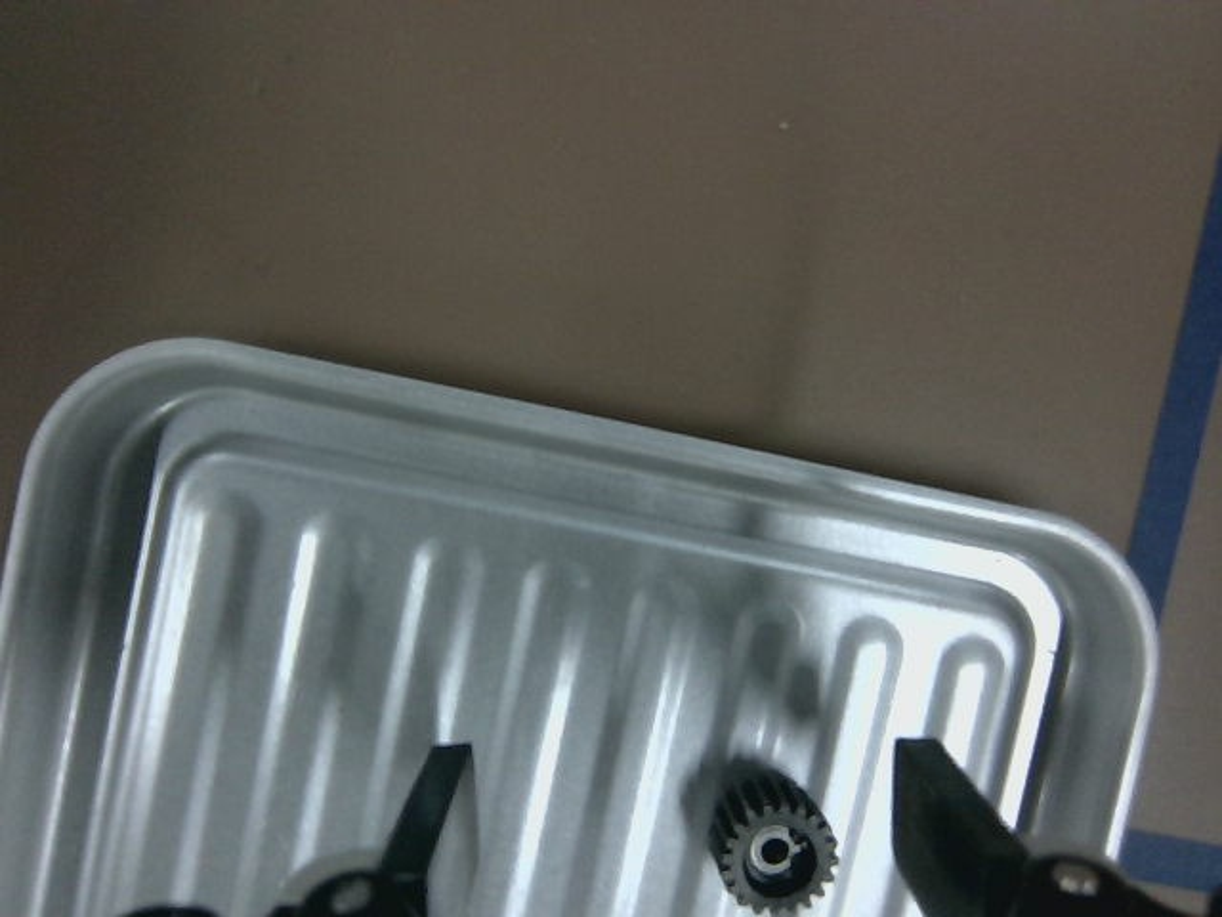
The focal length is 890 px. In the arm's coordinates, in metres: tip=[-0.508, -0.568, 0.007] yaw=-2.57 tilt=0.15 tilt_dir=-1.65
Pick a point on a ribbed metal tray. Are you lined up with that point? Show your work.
Ribbed metal tray: pixel (294, 572)
Going straight down, the gripper lands at: (675, 767)
Offset right in the picture ≈ -0.070 m
Offset up in the picture ≈ 0.039 m
Picture right, in the arm's axes = (cos(yaw), sin(yaw)) = (cos(-2.57), sin(-2.57)) = (-0.841, -0.541)
Picture up, in the arm's axes = (-sin(yaw), cos(yaw)) = (0.541, -0.841)
Move = offset right × picture right + offset up × picture up = -0.070 × (-0.841, -0.541) + 0.039 × (0.541, -0.841) = (0.080, 0.005) m
New position = tip + move = (-0.508, -0.568) + (0.080, 0.005) = (-0.428, -0.563) m
Length of the move = √(0.080² + 0.005²) = 0.080 m
Lined up (within 0.02 m)? 0.080 ≥ 0.02, so no
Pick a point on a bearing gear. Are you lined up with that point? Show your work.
Bearing gear: pixel (774, 841)
Going straight down, the gripper lands at: (675, 767)
Offset right in the picture ≈ 0.016 m
Offset up in the picture ≈ -0.012 m
Picture right, in the arm's axes = (cos(yaw), sin(yaw)) = (cos(-2.57), sin(-2.57)) = (-0.841, -0.541)
Picture up, in the arm's axes = (-sin(yaw), cos(yaw)) = (0.541, -0.841)
Move = offset right × picture right + offset up × picture up = 0.016 × (-0.841, -0.541) + (-0.012) × (0.541, -0.841) = (-0.020, 0.001) m
New position = tip + move = (-0.508, -0.568) + (-0.020, 0.001) = (-0.528, -0.567) m
Length of the move = √((-0.020)² + 0.001²) = 0.02002 m
Lined up (within 0.02 m)? 0.02002 ≥ 0.02, so no
